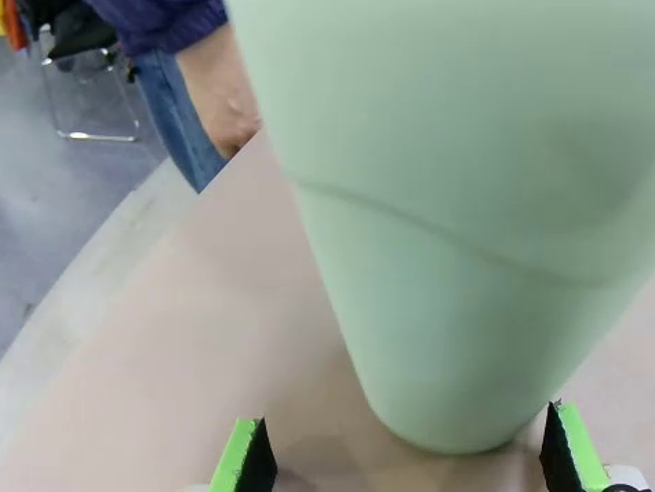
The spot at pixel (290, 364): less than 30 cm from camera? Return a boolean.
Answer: True
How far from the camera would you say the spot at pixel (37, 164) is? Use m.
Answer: It's 1.979 m away.
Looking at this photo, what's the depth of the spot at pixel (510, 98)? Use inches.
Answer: Approximately 2.4 in.
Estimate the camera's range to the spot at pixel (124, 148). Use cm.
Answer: 191.6 cm or so.
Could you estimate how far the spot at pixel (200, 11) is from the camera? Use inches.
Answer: Around 13.5 in.
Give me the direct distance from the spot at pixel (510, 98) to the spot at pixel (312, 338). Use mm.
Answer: Approximately 135 mm.
